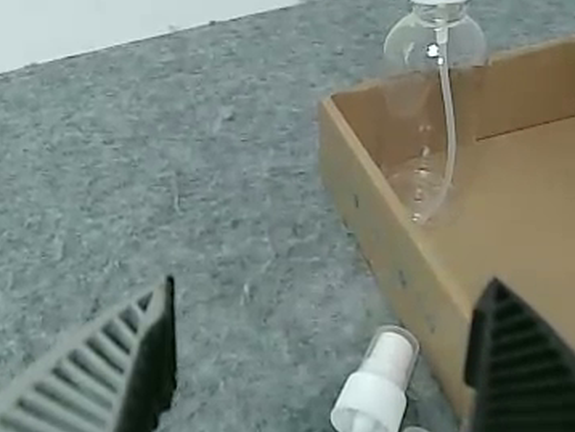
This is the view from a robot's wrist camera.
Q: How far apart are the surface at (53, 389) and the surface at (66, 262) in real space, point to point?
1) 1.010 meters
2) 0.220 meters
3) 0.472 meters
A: 2
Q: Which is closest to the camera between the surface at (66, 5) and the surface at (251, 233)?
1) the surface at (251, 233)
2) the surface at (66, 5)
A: 1
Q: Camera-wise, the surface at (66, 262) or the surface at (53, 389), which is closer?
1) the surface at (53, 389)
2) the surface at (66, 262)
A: 1
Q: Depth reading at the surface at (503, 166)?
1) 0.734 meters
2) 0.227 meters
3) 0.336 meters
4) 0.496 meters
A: 3
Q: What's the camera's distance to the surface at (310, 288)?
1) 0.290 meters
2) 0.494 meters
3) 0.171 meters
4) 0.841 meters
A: 1
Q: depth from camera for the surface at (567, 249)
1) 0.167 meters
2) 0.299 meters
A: 2
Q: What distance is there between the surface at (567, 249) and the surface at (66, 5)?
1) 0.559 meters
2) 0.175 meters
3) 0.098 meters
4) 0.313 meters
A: 4
